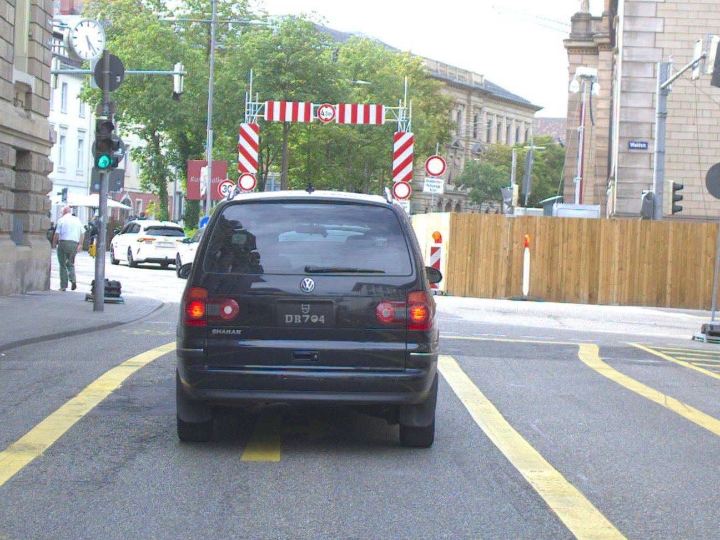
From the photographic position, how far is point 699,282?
44.1m

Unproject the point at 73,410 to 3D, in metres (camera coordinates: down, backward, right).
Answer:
(1.10, -14.95, -2.25)

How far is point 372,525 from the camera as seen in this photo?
9.63m

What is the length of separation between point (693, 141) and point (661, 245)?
5.91m

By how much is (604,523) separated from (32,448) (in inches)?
168

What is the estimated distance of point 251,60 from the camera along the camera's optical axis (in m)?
78.7

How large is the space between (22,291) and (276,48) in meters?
47.1

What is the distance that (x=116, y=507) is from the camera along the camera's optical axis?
1011cm

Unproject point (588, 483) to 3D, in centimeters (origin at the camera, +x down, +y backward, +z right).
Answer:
(129, -1167, 139)

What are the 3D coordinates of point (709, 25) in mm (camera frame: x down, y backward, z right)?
(-6248, -49065, 8988)

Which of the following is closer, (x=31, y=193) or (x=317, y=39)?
(x=31, y=193)

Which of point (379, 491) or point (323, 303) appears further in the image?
point (323, 303)

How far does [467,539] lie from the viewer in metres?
9.32

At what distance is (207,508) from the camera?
1014 centimetres

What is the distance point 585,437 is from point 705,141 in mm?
35719

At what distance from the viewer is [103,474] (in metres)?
11.3

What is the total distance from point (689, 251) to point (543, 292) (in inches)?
137

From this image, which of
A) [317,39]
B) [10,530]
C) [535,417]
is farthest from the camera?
[317,39]

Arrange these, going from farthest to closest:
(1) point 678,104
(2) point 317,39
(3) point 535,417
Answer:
(2) point 317,39
(1) point 678,104
(3) point 535,417

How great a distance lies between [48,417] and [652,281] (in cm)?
3110

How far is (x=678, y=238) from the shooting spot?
1736 inches

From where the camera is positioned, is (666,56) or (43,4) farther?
(666,56)

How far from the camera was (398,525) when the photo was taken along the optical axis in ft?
31.6
